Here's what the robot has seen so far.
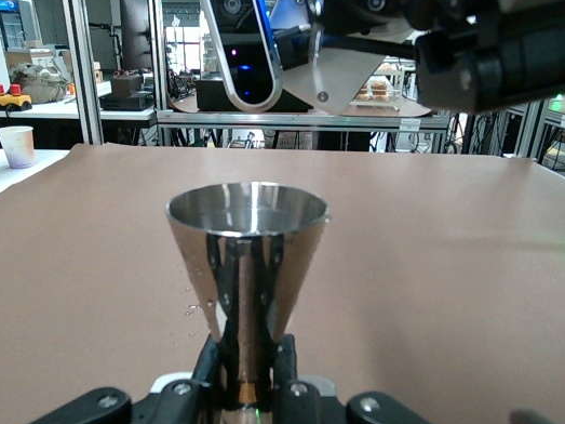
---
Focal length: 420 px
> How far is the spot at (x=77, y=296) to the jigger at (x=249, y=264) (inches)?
17.5
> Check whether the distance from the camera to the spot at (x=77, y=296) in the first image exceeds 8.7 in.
Yes.
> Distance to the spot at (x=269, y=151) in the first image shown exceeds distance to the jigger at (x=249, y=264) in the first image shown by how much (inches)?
39.9
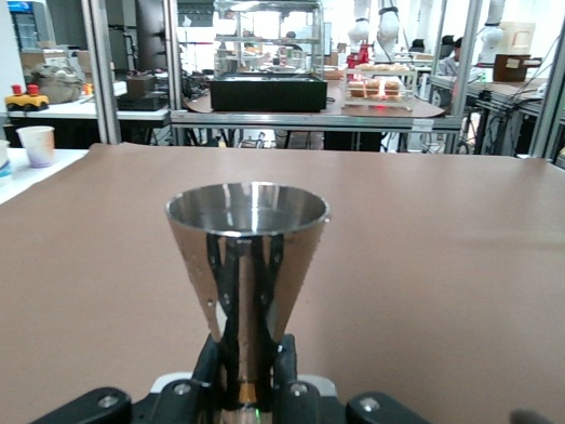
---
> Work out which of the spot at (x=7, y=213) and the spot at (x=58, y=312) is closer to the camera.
spot at (x=58, y=312)
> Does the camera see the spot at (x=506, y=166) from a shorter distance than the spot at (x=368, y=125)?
Yes.
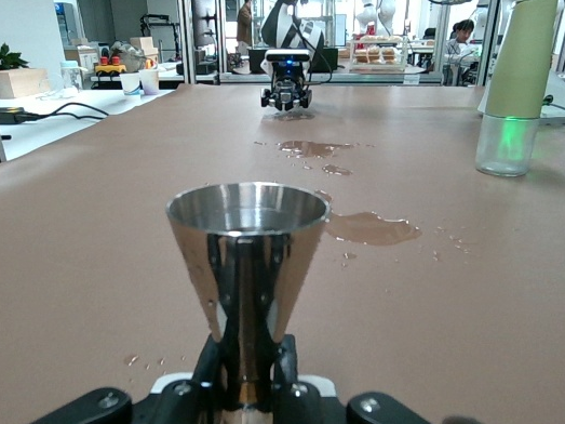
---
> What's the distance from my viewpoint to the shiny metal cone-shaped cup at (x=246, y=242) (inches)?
4.0
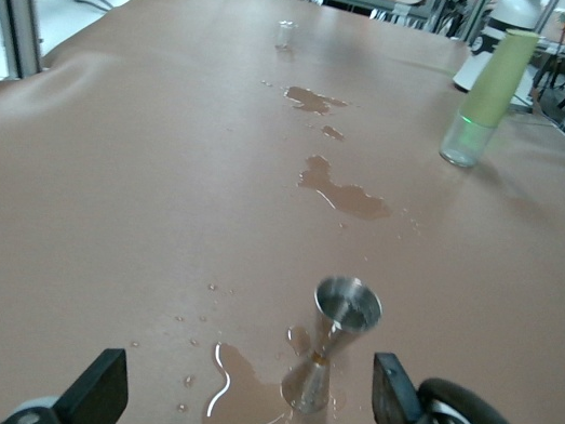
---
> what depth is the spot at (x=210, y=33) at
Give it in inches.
42.3
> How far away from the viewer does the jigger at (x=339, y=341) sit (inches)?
12.0
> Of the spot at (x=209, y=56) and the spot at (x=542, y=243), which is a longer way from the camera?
spot at (x=209, y=56)
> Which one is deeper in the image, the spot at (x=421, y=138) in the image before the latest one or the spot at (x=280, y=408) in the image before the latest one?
spot at (x=421, y=138) in the image before the latest one
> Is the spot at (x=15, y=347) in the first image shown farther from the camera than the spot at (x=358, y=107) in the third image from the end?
No.
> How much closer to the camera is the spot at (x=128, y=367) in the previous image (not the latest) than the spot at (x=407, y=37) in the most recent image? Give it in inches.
51.6
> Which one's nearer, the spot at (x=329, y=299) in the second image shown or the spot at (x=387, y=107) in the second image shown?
spot at (x=329, y=299) in the second image shown
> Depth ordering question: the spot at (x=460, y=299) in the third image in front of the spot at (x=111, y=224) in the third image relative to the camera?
Yes.
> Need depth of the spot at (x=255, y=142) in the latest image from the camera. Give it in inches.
27.0
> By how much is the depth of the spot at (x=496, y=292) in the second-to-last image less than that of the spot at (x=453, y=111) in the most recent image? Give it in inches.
27.0
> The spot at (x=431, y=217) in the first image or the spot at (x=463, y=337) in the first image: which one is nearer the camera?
spot at (x=463, y=337) in the first image
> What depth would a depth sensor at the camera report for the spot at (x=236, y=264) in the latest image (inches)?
18.1
